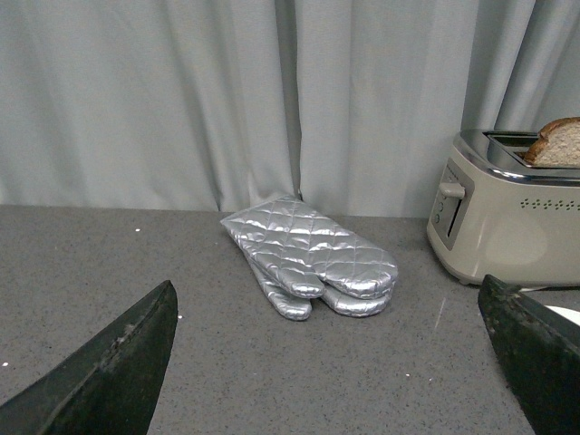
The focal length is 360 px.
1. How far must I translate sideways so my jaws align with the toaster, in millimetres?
right: 260 mm
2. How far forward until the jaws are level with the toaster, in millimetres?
315 mm
